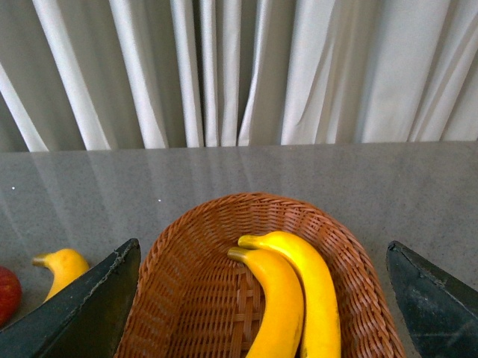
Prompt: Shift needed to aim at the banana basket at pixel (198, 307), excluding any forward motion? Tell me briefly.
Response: I'd say 53 mm to the left and 215 mm down.

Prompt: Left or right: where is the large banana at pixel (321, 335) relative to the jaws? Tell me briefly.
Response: Looks like right.

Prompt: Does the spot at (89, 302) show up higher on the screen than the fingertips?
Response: No.

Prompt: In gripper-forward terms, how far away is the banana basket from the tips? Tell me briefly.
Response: I'd say 139 mm.

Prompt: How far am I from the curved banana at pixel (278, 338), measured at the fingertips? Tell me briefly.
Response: 184 mm in a straight line.

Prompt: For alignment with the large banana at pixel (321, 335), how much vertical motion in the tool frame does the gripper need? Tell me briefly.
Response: The large banana at pixel (321, 335) is 172 mm down.

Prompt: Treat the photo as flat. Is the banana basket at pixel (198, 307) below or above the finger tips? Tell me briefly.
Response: The banana basket at pixel (198, 307) appears below the finger tips in the photo.

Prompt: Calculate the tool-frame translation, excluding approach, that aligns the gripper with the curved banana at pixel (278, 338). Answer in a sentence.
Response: Move the gripper 25 mm to the right and 167 mm down.

